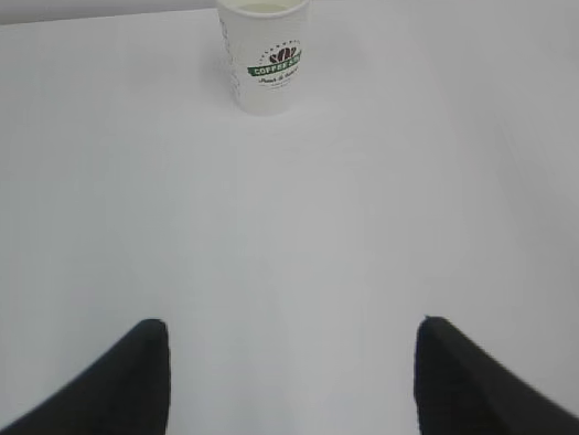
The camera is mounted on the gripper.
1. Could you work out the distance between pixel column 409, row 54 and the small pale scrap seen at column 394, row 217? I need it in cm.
Not in this picture
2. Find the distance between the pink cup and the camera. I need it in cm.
Pink cup not found
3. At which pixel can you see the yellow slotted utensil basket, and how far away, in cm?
No yellow slotted utensil basket in view
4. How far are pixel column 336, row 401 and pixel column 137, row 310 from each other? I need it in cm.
13.5 cm
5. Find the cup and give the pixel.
column 263, row 38
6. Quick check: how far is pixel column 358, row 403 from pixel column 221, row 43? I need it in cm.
35.6 cm
